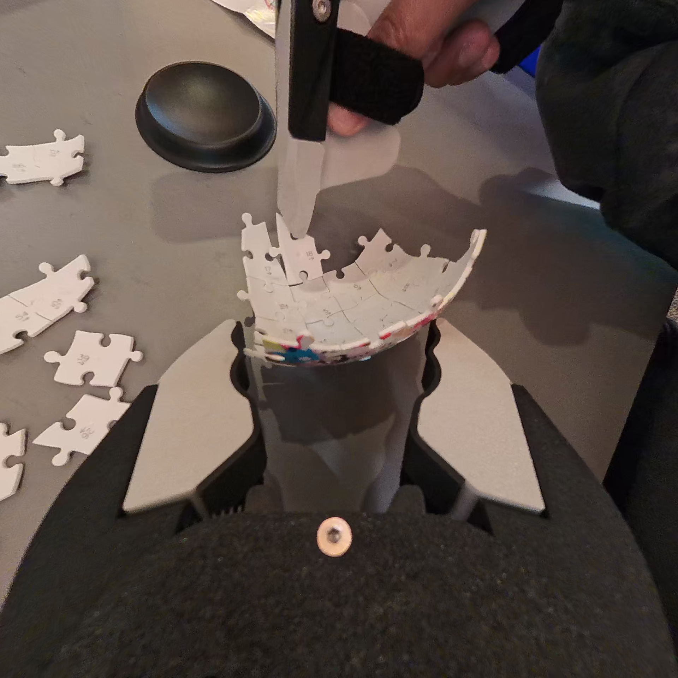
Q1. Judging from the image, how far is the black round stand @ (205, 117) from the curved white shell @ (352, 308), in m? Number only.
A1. 0.161

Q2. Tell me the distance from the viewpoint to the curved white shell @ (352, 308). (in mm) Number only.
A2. 159

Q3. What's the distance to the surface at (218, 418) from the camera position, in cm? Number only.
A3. 7.5

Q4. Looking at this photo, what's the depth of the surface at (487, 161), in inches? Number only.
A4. 9.5

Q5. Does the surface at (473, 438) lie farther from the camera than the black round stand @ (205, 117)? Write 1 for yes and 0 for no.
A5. 0

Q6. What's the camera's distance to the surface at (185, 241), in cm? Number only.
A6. 17.4

